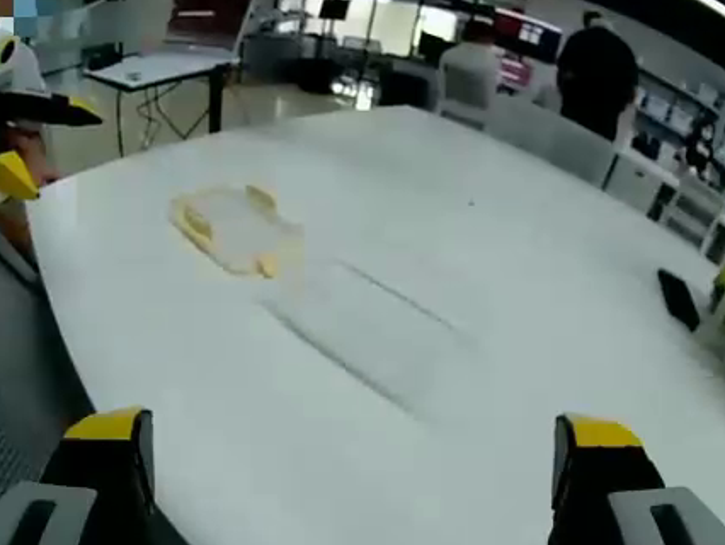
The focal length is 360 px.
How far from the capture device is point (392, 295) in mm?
370

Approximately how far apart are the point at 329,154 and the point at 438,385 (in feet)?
1.663

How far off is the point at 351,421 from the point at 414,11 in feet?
17.355

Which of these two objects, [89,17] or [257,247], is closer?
[257,247]

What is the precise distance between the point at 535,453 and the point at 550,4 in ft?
18.218

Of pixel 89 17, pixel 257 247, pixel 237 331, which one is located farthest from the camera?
pixel 89 17

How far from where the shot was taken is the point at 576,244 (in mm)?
561

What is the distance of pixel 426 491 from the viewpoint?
0.703 feet

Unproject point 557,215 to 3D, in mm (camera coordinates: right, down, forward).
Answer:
(396, -112, 650)

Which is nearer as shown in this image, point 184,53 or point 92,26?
point 184,53

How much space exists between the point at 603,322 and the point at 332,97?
14.858ft

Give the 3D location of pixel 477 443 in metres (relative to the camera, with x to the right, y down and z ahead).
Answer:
(0.090, 0.134, 0.250)

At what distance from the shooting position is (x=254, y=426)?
9.13 inches

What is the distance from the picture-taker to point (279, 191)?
504 millimetres

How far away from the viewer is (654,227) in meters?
0.801

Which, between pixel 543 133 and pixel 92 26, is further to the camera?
pixel 92 26

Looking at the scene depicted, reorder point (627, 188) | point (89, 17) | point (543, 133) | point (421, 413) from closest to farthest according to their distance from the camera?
1. point (421, 413)
2. point (543, 133)
3. point (627, 188)
4. point (89, 17)

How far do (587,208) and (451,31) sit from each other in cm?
449.1

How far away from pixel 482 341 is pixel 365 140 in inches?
22.31

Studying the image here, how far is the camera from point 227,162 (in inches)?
21.99

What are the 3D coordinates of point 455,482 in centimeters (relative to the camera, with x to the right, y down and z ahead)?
(6.8, 15.1, 22.2)

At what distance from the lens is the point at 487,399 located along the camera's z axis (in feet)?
0.935

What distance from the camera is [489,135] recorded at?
3.591 feet
